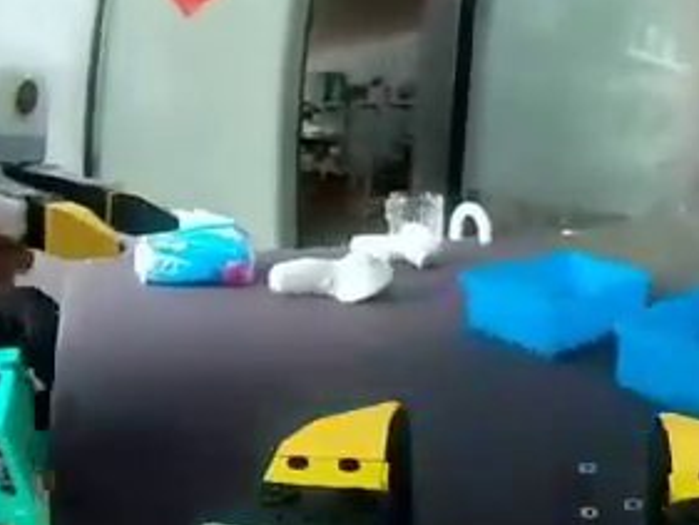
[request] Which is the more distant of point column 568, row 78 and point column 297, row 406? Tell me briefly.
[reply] Point column 568, row 78, it's more distant.
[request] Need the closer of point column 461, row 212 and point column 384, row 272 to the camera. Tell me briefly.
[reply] point column 384, row 272
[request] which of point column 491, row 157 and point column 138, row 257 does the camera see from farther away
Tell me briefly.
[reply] The more distant is point column 491, row 157.
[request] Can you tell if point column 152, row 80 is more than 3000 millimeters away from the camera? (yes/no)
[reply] No.
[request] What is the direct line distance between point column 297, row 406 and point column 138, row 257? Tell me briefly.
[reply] It comes to 325 millimeters.
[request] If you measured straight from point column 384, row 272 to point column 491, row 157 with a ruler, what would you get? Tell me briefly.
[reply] Close to 452 millimeters.
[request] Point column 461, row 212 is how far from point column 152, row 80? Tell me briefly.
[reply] Just about 1198 millimeters.
